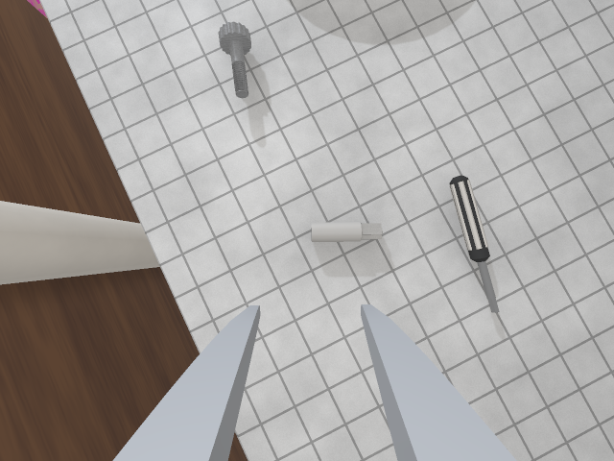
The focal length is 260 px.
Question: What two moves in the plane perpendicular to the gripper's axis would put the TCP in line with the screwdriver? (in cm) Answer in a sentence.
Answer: I'd say 11.9 cm right and 2.3 cm up.

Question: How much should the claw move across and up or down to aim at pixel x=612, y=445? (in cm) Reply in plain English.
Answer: 22.1 cm right and 12.3 cm down in the end effector's frame.

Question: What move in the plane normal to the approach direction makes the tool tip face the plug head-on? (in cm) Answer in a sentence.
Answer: Correction is 2.5 cm right and 2.3 cm up.

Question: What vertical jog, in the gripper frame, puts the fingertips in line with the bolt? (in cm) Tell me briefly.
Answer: Estimate: 15.3 cm up.

